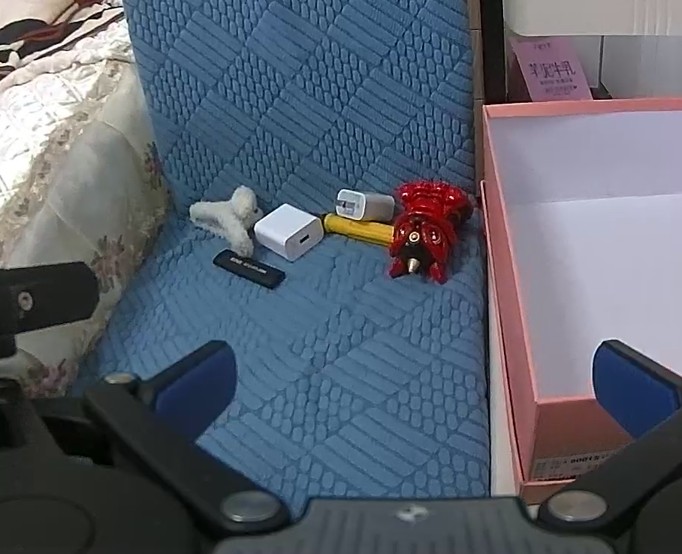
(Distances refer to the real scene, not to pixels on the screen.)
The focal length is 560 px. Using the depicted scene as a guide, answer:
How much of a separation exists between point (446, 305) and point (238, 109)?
290mm

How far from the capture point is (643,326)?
376 millimetres

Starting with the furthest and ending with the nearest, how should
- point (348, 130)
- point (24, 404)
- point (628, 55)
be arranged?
point (628, 55)
point (348, 130)
point (24, 404)

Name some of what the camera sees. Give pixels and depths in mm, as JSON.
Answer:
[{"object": "black stick", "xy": [248, 269], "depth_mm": 528}, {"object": "white charger cube", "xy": [286, 230], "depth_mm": 538}, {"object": "yellow cylinder", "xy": [357, 230], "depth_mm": 530}, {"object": "fluffy white hair clip", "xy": [226, 216], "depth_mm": 570}, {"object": "red figurine", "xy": [425, 230], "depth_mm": 469}]

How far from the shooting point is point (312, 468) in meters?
0.36

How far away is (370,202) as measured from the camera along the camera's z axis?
0.52 m

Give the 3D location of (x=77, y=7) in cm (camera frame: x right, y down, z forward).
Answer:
(-57.8, -54.6, 97.8)

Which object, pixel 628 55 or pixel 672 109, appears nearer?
pixel 672 109

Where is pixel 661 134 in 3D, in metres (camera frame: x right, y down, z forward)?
(0.290, -0.127, 0.432)

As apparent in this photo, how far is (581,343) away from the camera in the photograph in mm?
378

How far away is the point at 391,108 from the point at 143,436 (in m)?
0.47

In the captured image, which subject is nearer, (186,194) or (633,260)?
(633,260)

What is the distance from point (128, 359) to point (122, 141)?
25.8 centimetres

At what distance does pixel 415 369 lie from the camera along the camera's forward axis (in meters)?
0.41

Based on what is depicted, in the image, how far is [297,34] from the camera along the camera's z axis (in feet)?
1.59

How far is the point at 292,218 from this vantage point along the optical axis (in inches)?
21.67

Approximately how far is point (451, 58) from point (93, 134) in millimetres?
385

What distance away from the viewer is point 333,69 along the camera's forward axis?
0.49 m
